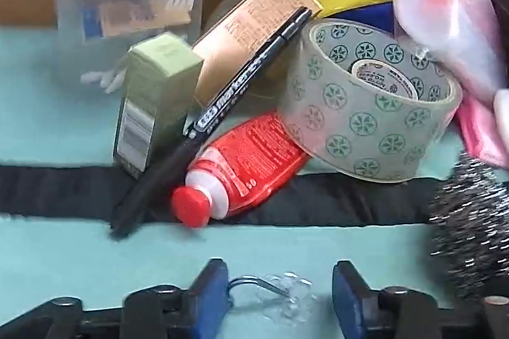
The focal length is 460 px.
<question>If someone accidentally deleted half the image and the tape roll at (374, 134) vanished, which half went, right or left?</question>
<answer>Right.</answer>
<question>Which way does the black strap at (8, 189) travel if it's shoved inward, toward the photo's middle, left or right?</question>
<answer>Right.</answer>
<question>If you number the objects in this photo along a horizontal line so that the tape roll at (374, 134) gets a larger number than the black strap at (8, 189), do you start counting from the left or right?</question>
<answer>Left.</answer>
